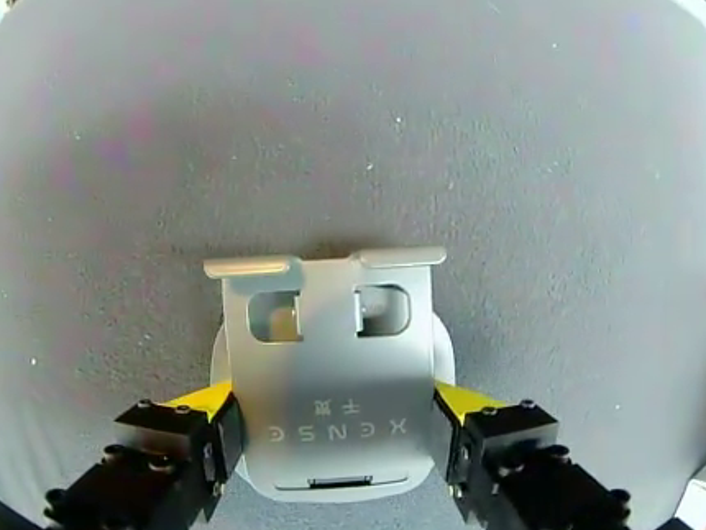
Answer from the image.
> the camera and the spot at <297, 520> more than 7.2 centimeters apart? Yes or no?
yes
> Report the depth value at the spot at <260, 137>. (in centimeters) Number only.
10.9
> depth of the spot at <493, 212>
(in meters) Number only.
0.115
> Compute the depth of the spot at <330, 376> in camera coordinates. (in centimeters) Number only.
9.5
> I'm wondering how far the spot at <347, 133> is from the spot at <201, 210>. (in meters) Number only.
0.056
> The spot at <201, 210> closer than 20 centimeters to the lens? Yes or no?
yes
